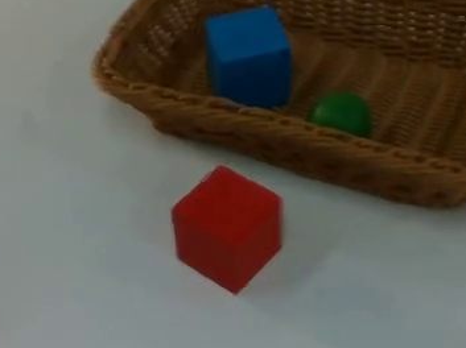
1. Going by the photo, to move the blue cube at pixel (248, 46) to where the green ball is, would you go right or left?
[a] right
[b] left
[a]
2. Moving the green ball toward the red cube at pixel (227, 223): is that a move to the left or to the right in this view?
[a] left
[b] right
[a]
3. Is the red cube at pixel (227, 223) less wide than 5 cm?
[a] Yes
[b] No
[b]
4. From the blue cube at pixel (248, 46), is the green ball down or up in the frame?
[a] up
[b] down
[b]
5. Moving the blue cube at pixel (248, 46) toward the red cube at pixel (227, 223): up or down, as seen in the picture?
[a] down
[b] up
[a]
